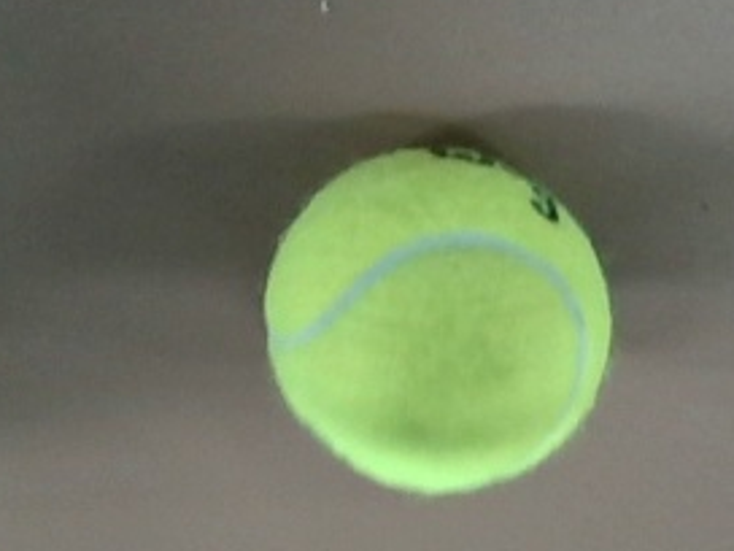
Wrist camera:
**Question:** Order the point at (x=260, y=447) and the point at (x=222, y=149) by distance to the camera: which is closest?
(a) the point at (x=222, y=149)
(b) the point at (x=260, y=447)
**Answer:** (a) the point at (x=222, y=149)

